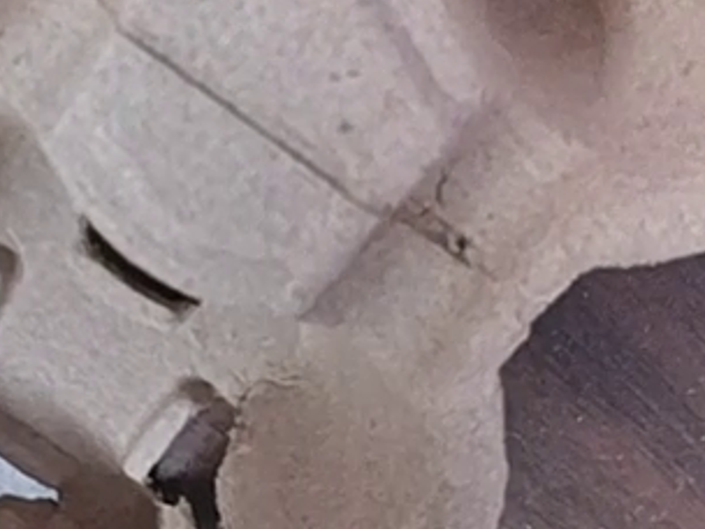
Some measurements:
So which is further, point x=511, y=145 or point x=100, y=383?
point x=100, y=383
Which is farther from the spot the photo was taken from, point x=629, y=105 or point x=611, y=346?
point x=611, y=346
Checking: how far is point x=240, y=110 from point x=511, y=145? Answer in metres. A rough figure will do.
0.03
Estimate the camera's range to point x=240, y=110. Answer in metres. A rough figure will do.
0.07
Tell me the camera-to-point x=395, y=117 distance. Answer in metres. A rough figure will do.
0.07
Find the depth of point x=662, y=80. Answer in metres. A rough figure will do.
0.08
